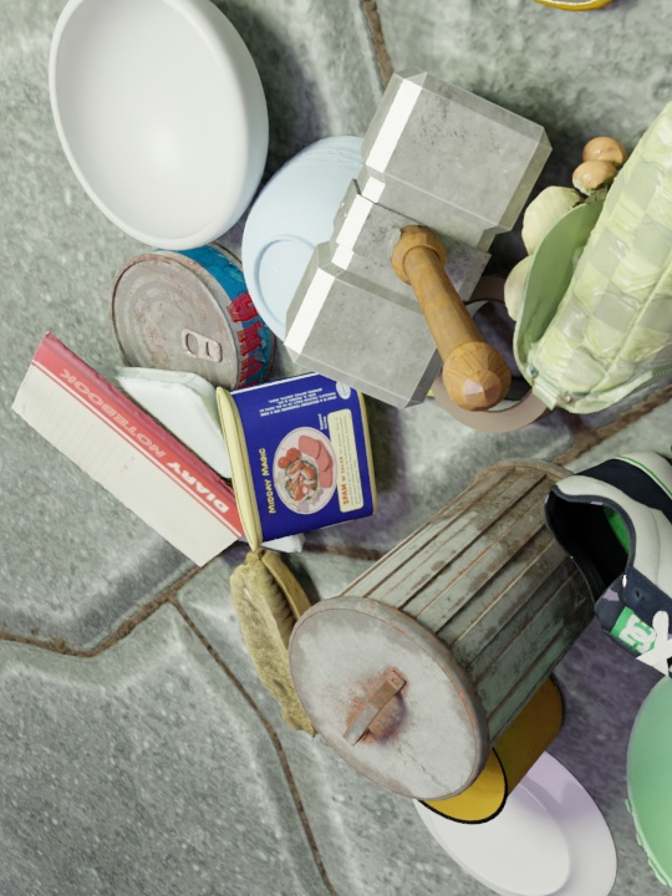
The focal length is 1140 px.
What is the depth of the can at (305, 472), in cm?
79.8
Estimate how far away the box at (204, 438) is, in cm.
91.0
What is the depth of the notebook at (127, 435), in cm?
89.8
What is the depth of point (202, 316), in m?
0.83
